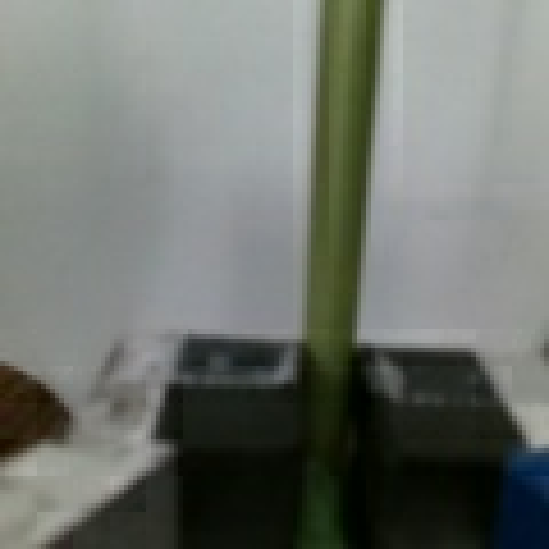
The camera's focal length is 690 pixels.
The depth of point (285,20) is 24.1 cm.
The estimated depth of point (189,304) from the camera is 27.0 cm.
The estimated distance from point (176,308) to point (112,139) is 6.7 cm.
